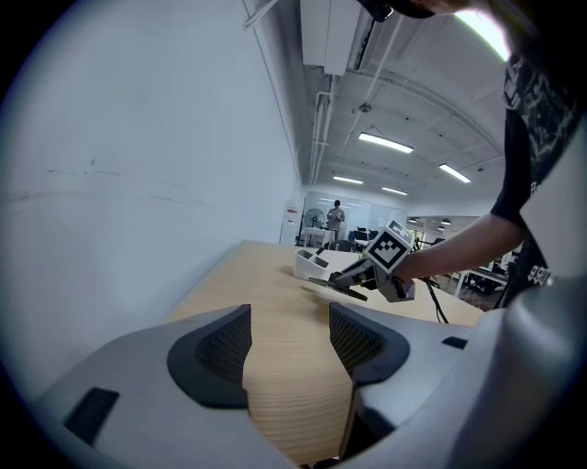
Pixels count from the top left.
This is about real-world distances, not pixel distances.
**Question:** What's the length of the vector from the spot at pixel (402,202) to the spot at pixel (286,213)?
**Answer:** Around 4.77m, point to point.

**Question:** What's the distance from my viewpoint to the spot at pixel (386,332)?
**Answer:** Estimated at 0.05m.

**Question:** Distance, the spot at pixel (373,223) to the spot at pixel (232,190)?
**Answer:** About 5.02m.

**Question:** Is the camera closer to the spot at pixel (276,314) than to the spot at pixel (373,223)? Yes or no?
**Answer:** yes

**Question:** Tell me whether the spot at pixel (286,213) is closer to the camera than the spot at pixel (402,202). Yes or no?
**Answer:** yes

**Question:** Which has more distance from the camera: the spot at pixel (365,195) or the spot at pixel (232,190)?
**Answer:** The more distant is the spot at pixel (365,195).

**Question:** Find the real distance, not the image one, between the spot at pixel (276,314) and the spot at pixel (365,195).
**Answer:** Best guess: 5.54m.

